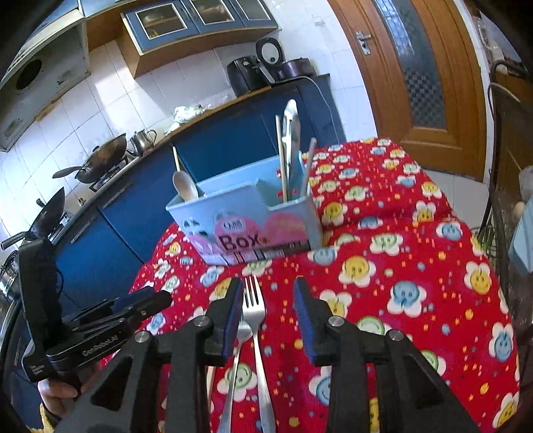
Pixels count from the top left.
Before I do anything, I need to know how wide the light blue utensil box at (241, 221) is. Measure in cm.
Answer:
Approximately 12.7 centimetres.
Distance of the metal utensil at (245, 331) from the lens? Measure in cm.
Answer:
Approximately 19.2 centimetres.
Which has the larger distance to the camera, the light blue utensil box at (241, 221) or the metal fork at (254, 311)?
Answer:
The light blue utensil box.
